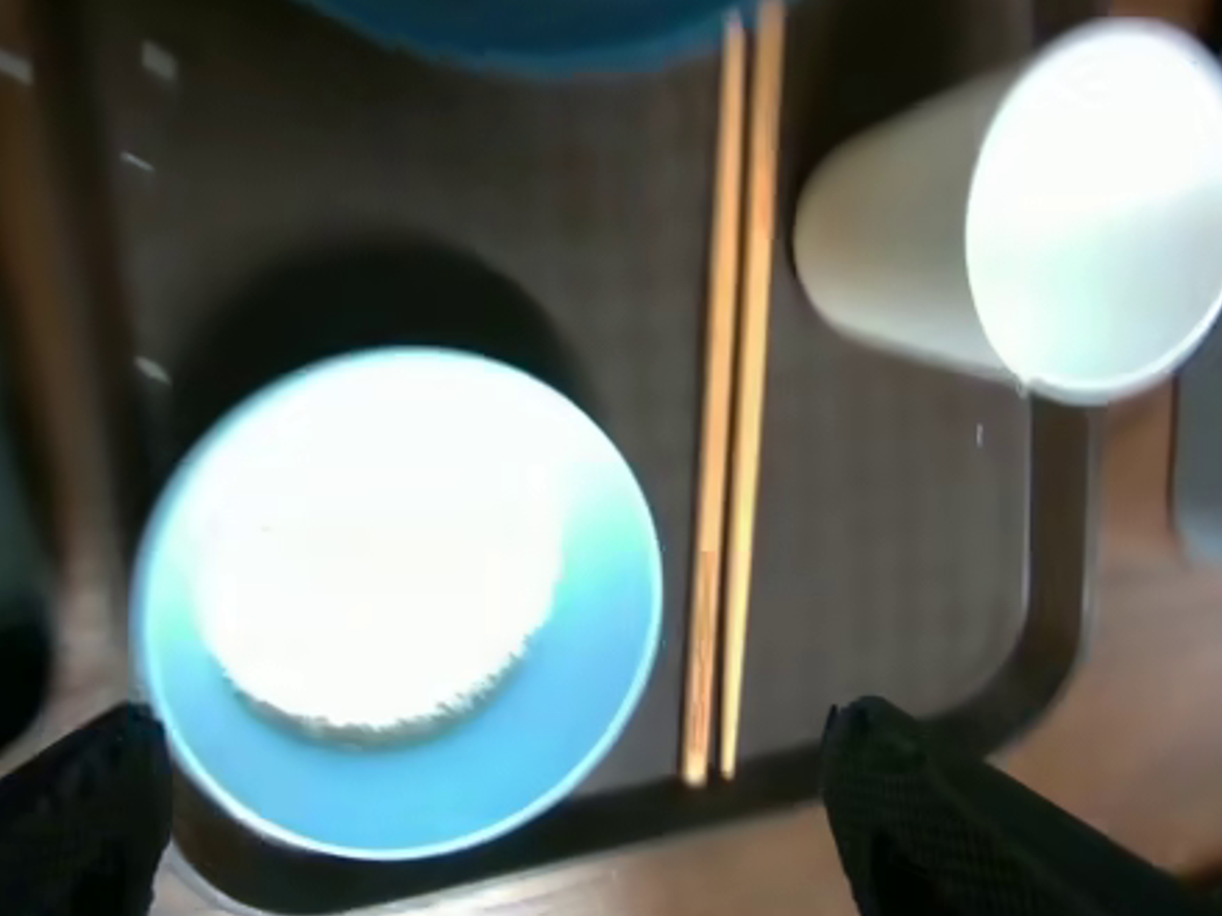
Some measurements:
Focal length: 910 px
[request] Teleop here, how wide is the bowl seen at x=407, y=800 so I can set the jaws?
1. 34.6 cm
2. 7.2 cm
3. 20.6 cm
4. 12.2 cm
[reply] 4
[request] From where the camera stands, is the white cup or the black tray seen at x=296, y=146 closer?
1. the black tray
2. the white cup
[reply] 2
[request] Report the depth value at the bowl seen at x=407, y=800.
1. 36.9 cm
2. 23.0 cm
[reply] 2
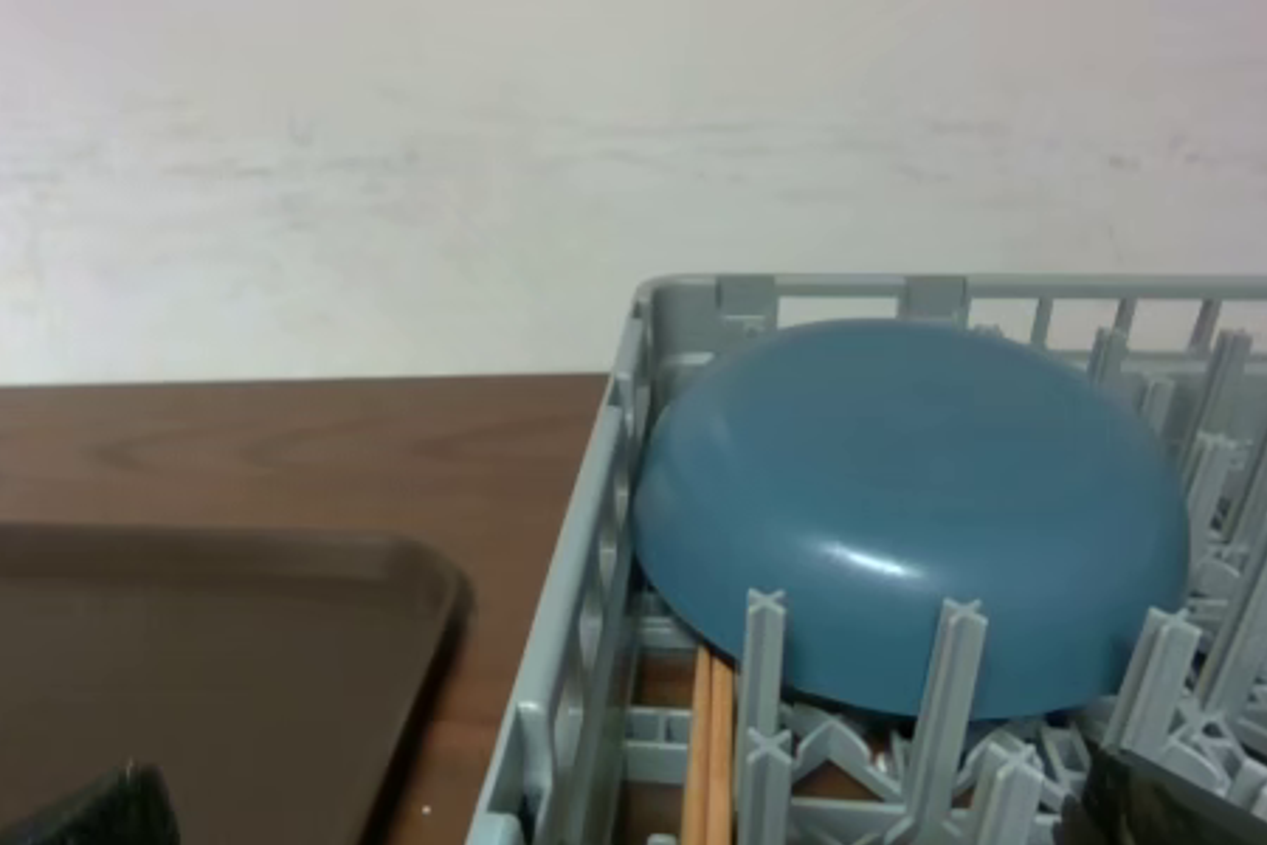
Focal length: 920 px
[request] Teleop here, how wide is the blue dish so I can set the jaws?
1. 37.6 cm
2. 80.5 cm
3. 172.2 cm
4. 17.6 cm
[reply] 4
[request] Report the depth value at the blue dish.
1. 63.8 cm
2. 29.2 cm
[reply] 2
